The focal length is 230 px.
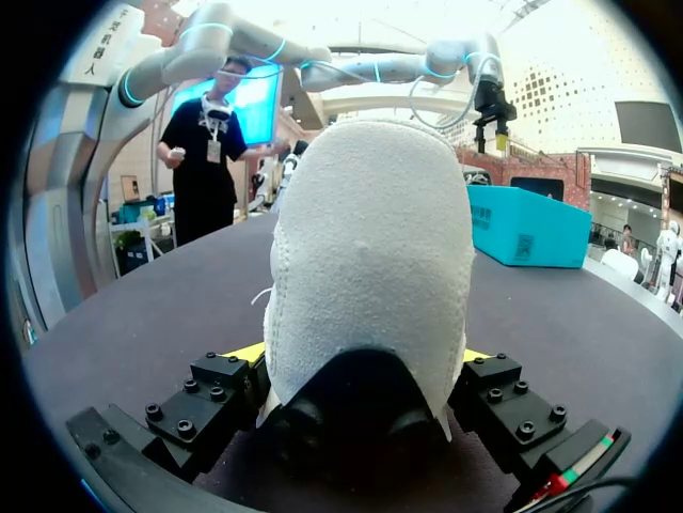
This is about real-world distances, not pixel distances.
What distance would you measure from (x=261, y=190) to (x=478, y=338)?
4738mm

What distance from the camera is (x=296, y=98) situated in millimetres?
5027

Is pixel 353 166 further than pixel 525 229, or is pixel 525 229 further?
pixel 525 229

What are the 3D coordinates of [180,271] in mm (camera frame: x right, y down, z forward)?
(-256, 14, 253)

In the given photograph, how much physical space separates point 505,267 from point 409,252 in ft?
1.221

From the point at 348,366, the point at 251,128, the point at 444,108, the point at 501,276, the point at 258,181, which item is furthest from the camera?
the point at 444,108

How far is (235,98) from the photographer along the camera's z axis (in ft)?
3.672

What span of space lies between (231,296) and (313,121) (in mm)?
6999

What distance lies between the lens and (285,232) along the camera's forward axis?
61mm

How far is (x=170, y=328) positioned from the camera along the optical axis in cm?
13.8

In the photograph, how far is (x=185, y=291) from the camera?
203 mm

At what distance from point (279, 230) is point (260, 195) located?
186.50 inches

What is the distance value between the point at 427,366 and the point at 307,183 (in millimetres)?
61

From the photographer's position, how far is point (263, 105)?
114.0 cm

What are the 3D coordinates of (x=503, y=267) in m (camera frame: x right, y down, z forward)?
(0.254, 0.009, 0.333)

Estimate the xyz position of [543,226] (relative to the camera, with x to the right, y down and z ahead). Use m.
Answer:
(0.354, -0.069, 0.314)

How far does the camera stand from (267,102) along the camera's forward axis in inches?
44.51

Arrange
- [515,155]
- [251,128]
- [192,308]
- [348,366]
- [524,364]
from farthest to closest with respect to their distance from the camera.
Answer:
[515,155] → [251,128] → [192,308] → [524,364] → [348,366]

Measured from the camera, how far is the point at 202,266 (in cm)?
27.7

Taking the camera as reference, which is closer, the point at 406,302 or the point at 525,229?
the point at 406,302

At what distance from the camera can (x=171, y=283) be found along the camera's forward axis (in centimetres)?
21.6

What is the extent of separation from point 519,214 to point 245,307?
424 mm

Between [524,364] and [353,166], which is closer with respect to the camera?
[353,166]
